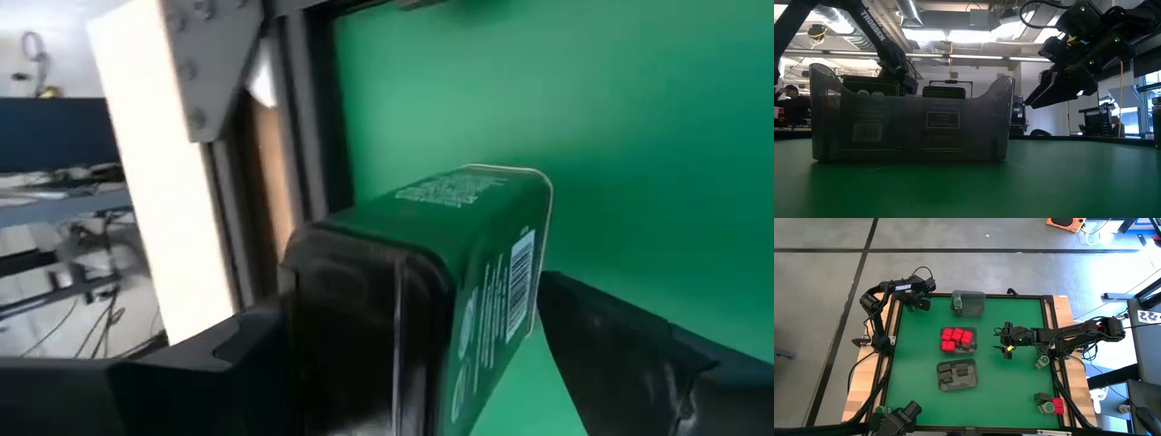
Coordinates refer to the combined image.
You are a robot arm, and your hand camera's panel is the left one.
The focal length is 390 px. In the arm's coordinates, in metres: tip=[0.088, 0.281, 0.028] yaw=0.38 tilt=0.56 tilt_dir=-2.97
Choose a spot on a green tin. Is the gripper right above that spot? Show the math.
Green tin: at (466, 285)
Where the gripper would land: (426, 291)
Offset right in the picture: about 0.024 m
Offset up in the picture: about 0.019 m
Picture right, in the arm's axes = (cos(yaw), sin(yaw)) = (cos(0.38), sin(0.38)) = (0.929, 0.371)
Picture up, in the arm's axes = (-sin(yaw), cos(yaw)) = (-0.371, 0.929)
Move = offset right * picture right + offset up * picture up = 0.024 * (0.929, 0.371) + 0.019 * (-0.371, 0.929) = (0.015, 0.027) m
New position = tip + move = (0.088, 0.281) + (0.015, 0.027) = (0.103, 0.308) m
Distance to move = sqrt(0.015^2 + 0.027^2) = 0.031 m
Lined up (within 0.02 m)? 0.031 >= 0.02, so no
